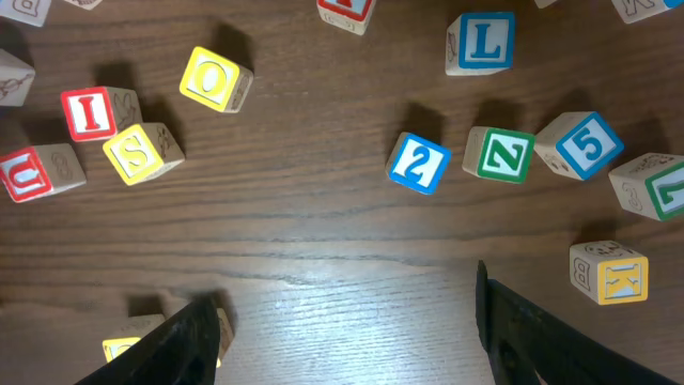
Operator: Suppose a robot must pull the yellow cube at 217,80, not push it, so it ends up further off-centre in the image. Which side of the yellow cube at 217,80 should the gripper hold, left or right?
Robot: left
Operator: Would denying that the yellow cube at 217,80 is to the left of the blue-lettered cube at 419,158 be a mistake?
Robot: yes
